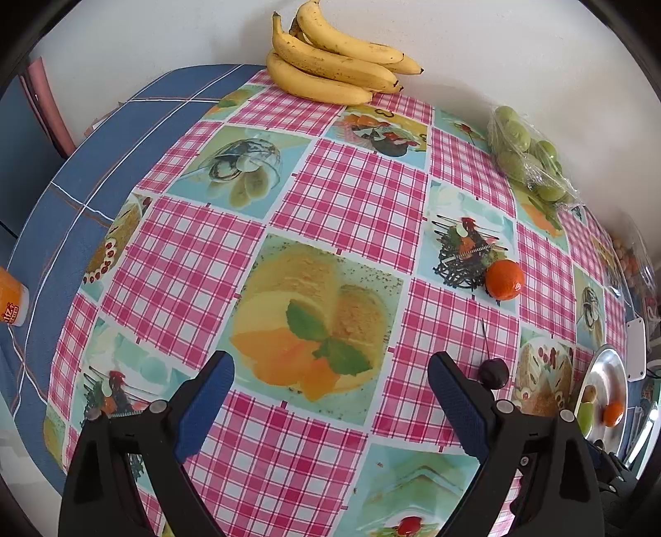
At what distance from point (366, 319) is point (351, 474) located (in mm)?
115

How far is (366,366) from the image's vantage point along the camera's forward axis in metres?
0.170

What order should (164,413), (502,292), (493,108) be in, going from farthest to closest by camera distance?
(493,108)
(502,292)
(164,413)

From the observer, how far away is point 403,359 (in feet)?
0.570

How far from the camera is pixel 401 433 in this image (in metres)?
0.153

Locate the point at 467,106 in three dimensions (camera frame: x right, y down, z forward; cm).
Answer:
(22.9, -29.4, 29.7)

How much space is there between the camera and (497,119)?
244 mm

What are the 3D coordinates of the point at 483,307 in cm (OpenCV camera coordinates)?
(13.7, 2.1, 19.5)

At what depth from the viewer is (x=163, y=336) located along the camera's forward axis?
159 millimetres

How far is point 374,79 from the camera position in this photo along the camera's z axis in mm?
236

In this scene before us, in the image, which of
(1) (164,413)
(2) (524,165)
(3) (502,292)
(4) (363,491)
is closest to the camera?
(1) (164,413)

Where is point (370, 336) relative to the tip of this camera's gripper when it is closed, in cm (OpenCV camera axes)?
(3.0, 0.3, 4.7)

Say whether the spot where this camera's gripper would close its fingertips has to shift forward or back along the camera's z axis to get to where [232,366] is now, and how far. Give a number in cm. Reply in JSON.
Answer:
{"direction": "back", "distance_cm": 2.2}

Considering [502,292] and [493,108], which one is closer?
[502,292]

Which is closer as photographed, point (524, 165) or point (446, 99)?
point (524, 165)

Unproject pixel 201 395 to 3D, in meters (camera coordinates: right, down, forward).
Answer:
(-0.046, 0.040, 0.077)

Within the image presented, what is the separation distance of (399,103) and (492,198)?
0.205m

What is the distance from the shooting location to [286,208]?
0.684 feet

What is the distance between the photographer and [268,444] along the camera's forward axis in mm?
142

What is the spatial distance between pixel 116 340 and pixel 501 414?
0.820ft

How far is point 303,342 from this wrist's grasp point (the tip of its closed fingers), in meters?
0.045

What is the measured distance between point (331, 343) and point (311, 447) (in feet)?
0.245

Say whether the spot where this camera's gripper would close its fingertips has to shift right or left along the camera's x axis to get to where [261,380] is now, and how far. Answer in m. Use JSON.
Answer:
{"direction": "left", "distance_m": 0.046}

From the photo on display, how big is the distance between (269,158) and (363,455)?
272mm

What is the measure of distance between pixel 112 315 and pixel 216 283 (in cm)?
10.6

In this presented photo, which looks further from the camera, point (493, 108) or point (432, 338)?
point (493, 108)

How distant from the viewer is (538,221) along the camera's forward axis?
24.7 cm
